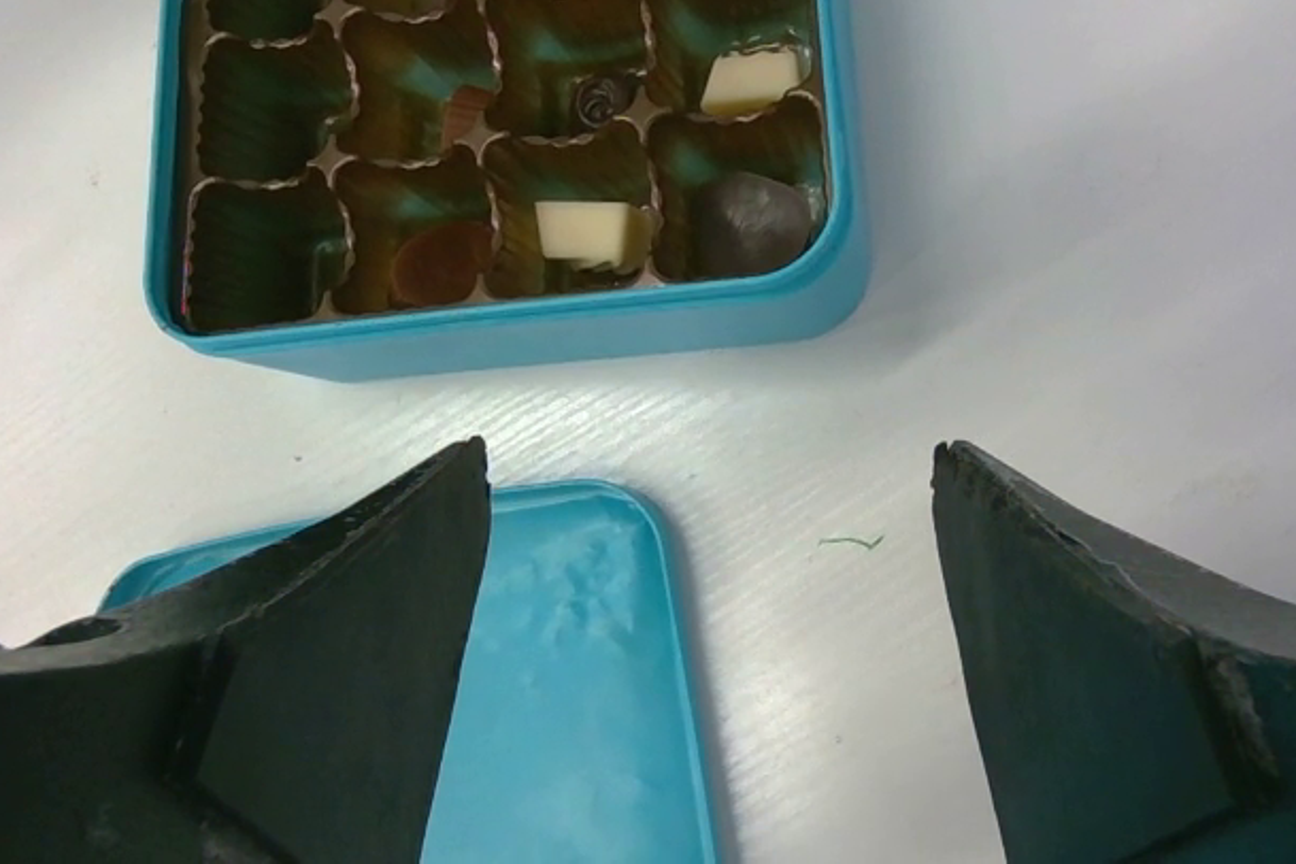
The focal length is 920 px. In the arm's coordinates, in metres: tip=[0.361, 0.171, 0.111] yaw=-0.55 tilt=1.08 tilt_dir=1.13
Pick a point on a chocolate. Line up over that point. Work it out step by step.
Chocolate: pixel (441, 258)
Where the gripper would land: (788, 486)
Offset right in the picture ~ -0.093 m
Offset up in the picture ~ 0.063 m
Picture right, in the arm's axes = (cos(yaw), sin(yaw)) = (cos(-0.55), sin(-0.55)) = (0.853, -0.523)
Picture up, in the arm's axes = (-sin(yaw), cos(yaw)) = (0.523, 0.853)
Move = offset right * picture right + offset up * picture up = -0.093 * (0.853, -0.523) + 0.063 * (0.523, 0.853) = (-0.046, 0.102) m
Goal = tip + move = (0.361, 0.171) + (-0.046, 0.102) = (0.315, 0.273) m
Length of the move = sqrt((-0.046)**2 + 0.102**2) = 0.112 m
Lined up before moving (within 0.02 m)? 0.112 >= 0.02, so no
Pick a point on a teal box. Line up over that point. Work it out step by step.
Teal box: pixel (367, 77)
Where the gripper would land: (788, 486)
Offset right in the picture ~ -0.109 m
Offset up in the picture ~ 0.111 m
Picture right, in the arm's axes = (cos(yaw), sin(yaw)) = (cos(-0.55), sin(-0.55)) = (0.853, -0.523)
Picture up, in the arm's axes = (-sin(yaw), cos(yaw)) = (0.523, 0.853)
Move = offset right * picture right + offset up * picture up = -0.109 * (0.853, -0.523) + 0.111 * (0.523, 0.853) = (-0.035, 0.152) m
Goal = tip + move = (0.361, 0.171) + (-0.035, 0.152) = (0.326, 0.323) m
Length of the move = sqrt((-0.035)**2 + 0.152**2) = 0.156 m
Lined up before moving (within 0.02 m)? 0.156 >= 0.02, so no
